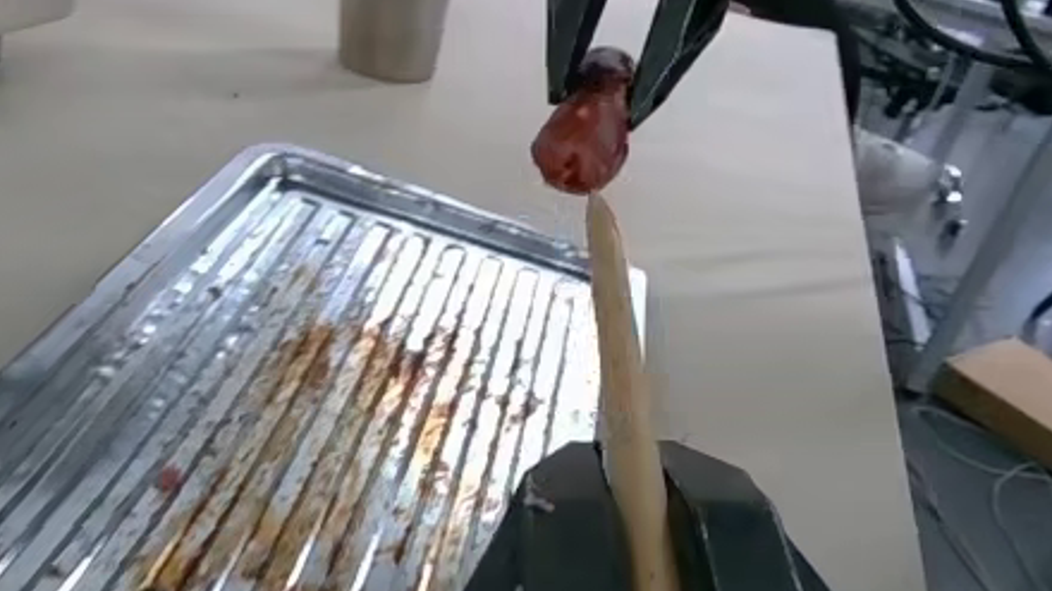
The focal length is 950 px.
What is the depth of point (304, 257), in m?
0.29
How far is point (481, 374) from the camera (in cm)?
26.6
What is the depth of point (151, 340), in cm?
23.8
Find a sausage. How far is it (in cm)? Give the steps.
Location: (579, 149)
Opposite edges: (562, 103), (627, 143)
Apparent span = √((627 - 562)² + (143 - 103)²) = 76 px
Actual span ≈ 1.7 cm
Depth = focal length × actual span / apparent span = 950 × 1.7 / 76 = 21.2 cm
